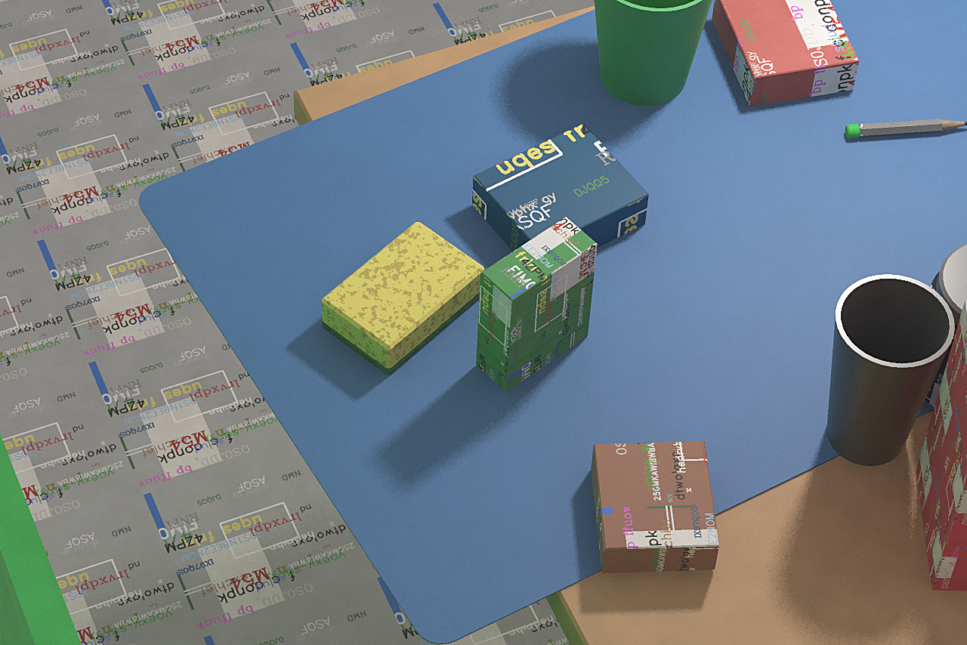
Question: Depth estimate for the surface at (669, 312), please. [meters] Leave out the unit.
Answer: 1.62

Question: camera to the box located at (535, 303) distance pls
[meters] Leave out the unit.
Answer: 1.53

Question: Find the distance between the box located at (535, 303) and the pencil located at (900, 128). [meters] Leave out the unit.
Answer: 0.34

